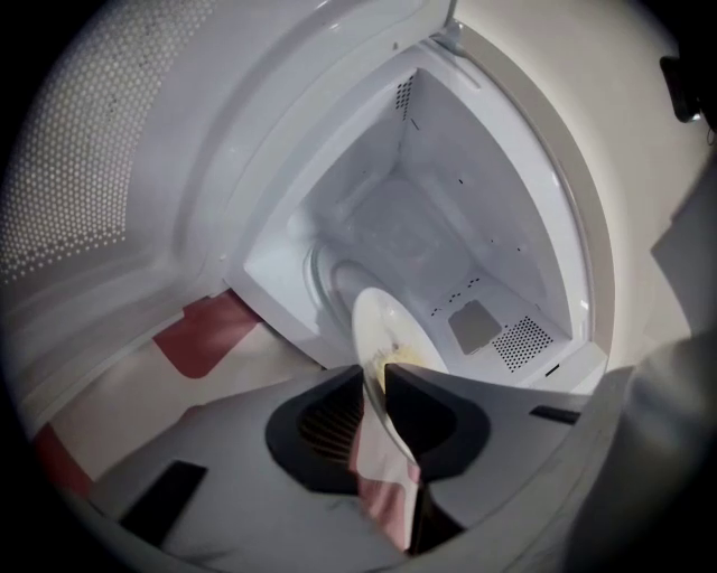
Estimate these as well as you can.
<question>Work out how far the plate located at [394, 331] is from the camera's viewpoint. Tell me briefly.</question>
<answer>It's 15.0 cm away.</answer>
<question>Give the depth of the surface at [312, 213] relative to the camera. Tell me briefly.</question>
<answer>Its depth is about 20.8 cm.</answer>
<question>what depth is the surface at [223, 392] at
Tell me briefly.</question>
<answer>Estimated at 7.9 cm.</answer>
